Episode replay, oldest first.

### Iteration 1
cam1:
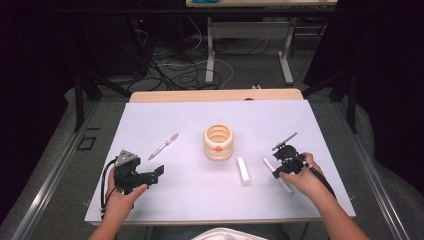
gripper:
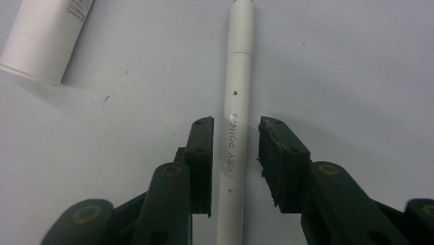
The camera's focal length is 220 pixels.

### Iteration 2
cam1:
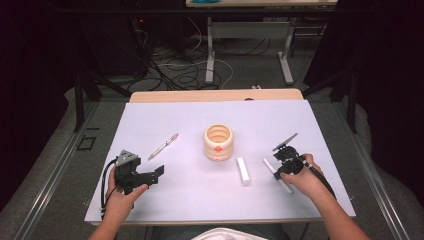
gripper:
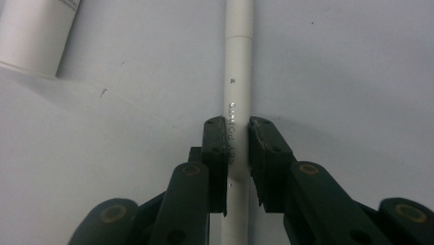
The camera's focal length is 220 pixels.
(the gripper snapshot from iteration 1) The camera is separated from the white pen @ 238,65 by 0.112 m.
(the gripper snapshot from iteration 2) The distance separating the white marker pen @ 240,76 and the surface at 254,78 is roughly 0.025 m.
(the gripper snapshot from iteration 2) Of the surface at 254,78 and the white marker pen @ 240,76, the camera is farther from the surface at 254,78.
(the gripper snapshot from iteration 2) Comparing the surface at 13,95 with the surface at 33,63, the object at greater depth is the surface at 13,95.
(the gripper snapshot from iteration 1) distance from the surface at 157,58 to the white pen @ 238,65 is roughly 0.045 m
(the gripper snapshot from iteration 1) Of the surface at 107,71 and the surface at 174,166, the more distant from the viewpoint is the surface at 107,71.
